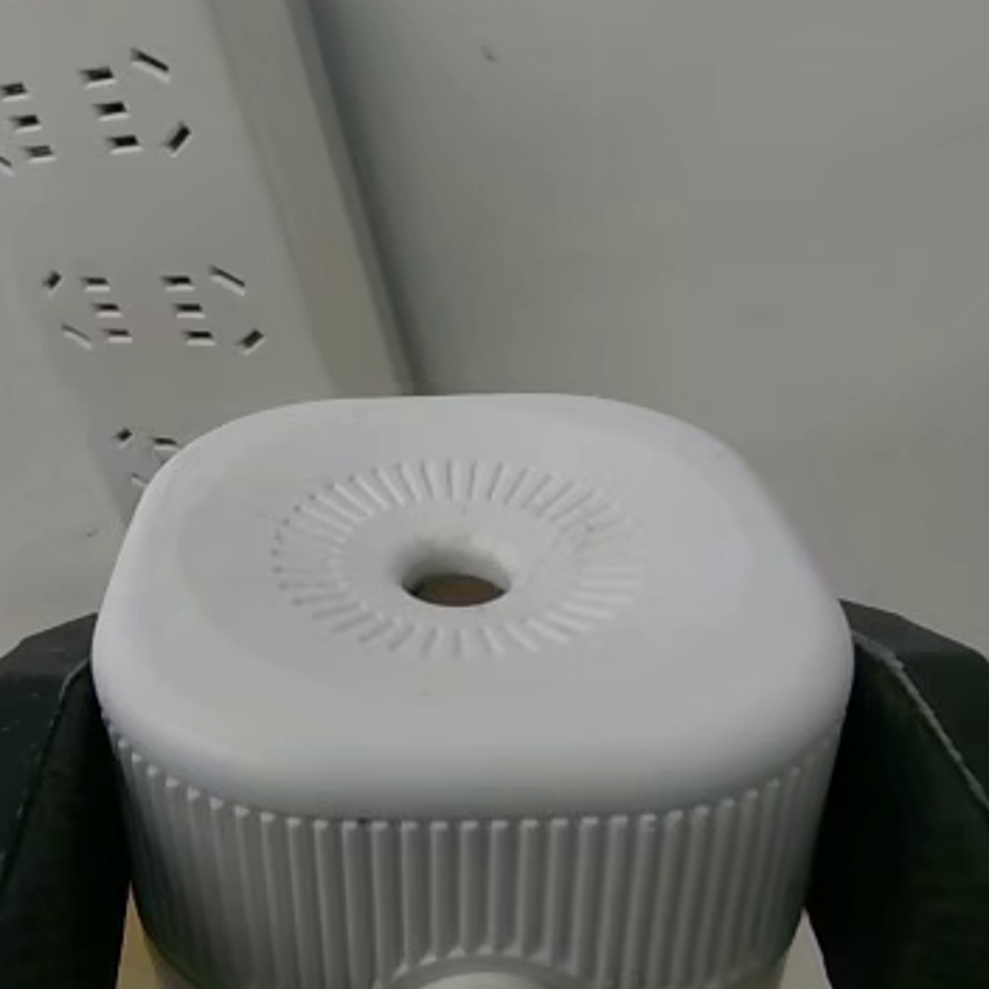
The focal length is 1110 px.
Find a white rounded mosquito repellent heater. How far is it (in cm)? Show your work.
Pixel: (473, 684)
Endpoints: (125, 776), (827, 776)
Size in pixels = 827 − 125 = 702 px
True size ≈ 4.7 cm
Distance from the camera = focal length × true size / size in pixels = 1110 × 4.7 / 702 = 7.4 cm
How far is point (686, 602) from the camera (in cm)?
8.0
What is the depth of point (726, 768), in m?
0.07
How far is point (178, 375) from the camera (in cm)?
24.6
